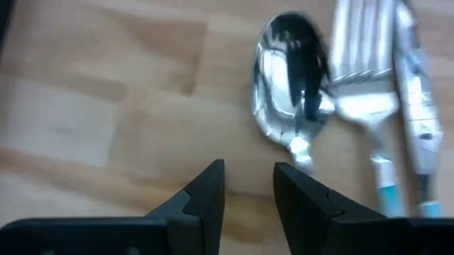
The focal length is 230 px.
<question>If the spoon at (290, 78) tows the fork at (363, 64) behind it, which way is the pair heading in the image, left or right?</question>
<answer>left</answer>
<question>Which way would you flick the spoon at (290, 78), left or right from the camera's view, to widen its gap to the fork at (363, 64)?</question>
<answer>left</answer>
